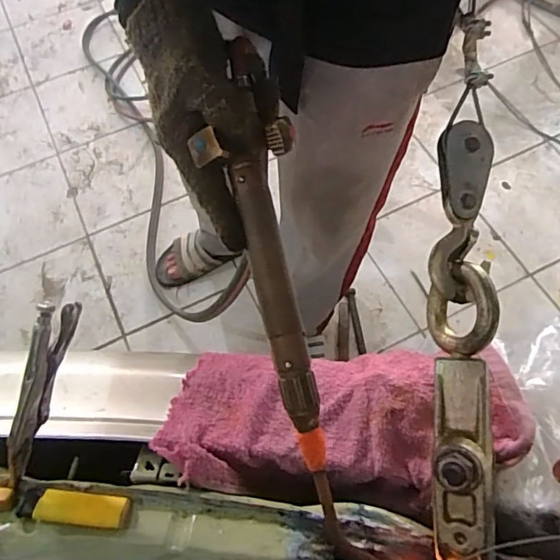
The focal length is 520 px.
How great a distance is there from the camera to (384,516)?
0.424 m

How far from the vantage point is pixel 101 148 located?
1539 mm

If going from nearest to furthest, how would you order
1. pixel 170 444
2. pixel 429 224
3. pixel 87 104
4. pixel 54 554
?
pixel 54 554, pixel 170 444, pixel 429 224, pixel 87 104

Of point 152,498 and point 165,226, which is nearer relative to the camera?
point 152,498

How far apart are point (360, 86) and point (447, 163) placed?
15.2 cm

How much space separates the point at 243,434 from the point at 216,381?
0.225ft

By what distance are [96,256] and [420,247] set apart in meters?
0.838

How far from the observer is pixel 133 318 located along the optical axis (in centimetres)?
126.4

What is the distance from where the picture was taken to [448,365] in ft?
1.263

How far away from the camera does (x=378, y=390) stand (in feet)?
1.518

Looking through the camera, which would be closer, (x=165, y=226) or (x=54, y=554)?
(x=54, y=554)

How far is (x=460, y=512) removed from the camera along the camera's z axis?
35.6 centimetres

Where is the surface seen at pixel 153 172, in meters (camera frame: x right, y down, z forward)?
(-0.358, -0.305, 1.480)

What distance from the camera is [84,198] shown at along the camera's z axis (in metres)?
1.472

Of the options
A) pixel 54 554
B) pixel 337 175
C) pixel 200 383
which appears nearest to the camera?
pixel 54 554

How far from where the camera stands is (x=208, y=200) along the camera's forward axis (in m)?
0.366

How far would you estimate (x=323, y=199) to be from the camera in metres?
0.680

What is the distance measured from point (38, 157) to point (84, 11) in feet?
2.157

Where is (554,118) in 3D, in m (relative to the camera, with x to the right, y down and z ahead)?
(0.815, -0.479, 1.527)

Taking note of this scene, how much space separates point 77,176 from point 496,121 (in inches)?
47.88

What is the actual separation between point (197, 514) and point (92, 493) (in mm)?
82

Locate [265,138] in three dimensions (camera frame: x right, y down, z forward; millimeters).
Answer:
(-10, -97, 357)

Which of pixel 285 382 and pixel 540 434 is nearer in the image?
pixel 285 382
